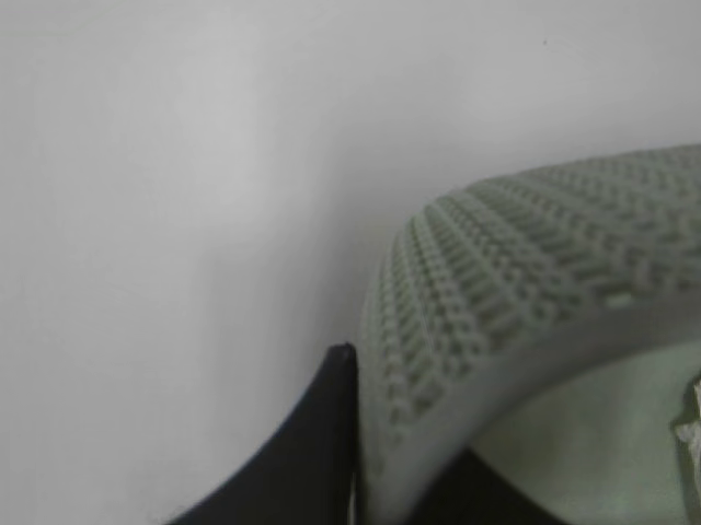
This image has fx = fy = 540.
Estimate the distance from the camera to the surface at (507, 36). 21.5 cm
whats closer to the camera the surface at (274, 492) or the surface at (128, 401) the surface at (274, 492)
Are the camera and the surface at (239, 188) more than 38 cm apart? Return a boolean. false
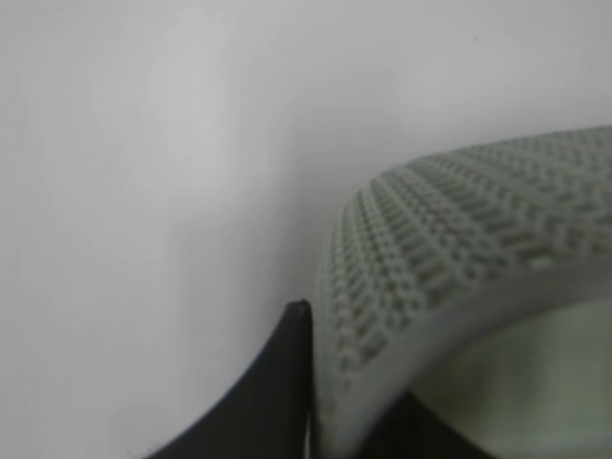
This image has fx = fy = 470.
Estimate the distance from the camera to the surface at (129, 360). 24.5 cm
Are the camera and the surface at (62, 350) more than 44 cm apart? Return a boolean. false
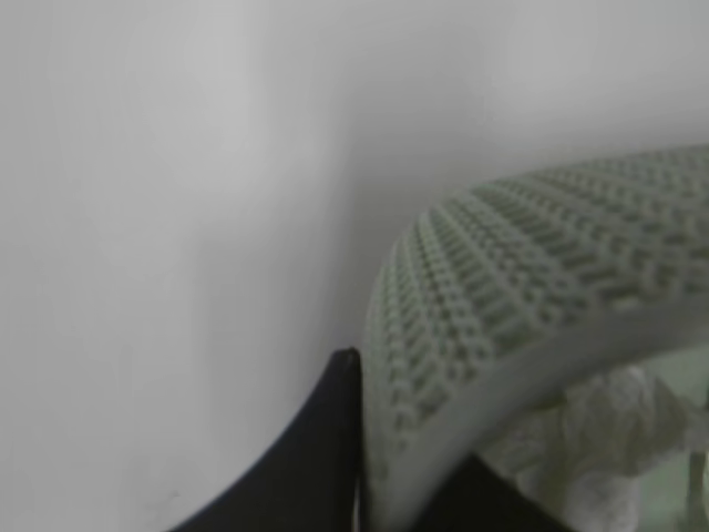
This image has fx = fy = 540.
Estimate the distance from the camera to the surface at (335, 391). 9.6 cm
Are the camera and the surface at (325, 429) more than 5 cm apart? Return a boolean. true
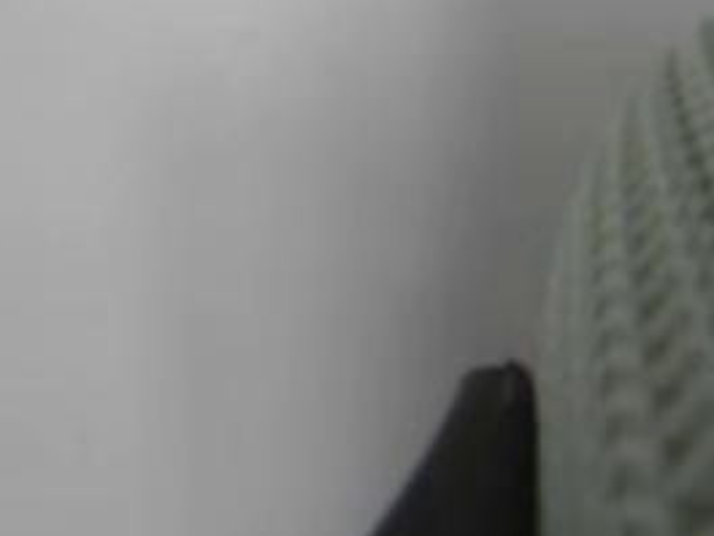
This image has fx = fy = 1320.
Estimate the distance from the camera to the surface at (17, 196). 24.1 cm
Are the camera and the surface at (125, 448) more than 10 cm apart? Return a boolean. true
